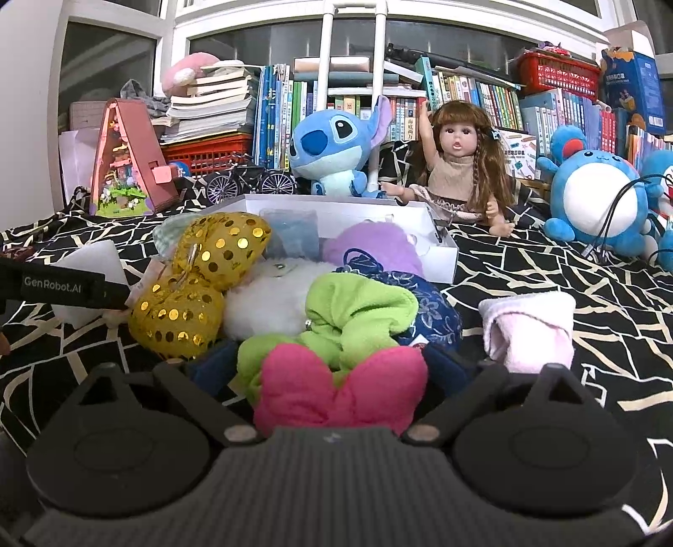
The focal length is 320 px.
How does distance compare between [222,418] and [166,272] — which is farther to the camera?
[166,272]

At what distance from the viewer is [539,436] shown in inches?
2.00

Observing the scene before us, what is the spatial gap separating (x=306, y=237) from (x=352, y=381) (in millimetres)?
130

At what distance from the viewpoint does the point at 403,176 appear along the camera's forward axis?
1.986ft

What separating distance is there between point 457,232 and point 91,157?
810 millimetres

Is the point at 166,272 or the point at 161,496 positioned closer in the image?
the point at 161,496

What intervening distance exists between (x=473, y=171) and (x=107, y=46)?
95.3 cm

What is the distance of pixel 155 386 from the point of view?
0.256ft

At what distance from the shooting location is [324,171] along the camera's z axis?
0.508 m

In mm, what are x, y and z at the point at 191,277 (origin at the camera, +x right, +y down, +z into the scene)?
(-87, 5, 180)

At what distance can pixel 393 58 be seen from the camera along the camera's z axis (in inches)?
24.12

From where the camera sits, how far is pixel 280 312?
18.2 cm

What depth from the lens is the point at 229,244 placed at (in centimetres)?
18.2

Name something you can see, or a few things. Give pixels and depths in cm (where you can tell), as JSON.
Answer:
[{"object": "doll", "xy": [459, 168], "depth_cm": 49.6}, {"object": "purple plush", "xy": [374, 248]}, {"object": "blue plush toy", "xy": [332, 147], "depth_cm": 48.2}, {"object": "folded pale pink cloth", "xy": [526, 333], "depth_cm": 15.2}, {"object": "gold sequinned bow", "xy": [198, 286], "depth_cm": 17.5}, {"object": "blue patterned pouch", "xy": [425, 303]}]

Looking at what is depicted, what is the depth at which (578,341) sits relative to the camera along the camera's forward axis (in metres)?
0.187

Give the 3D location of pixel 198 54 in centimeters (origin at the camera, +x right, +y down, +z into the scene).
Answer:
(-34.0, -54.2, 60.1)

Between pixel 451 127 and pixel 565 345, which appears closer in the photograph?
pixel 565 345

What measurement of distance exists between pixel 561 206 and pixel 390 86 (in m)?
0.414
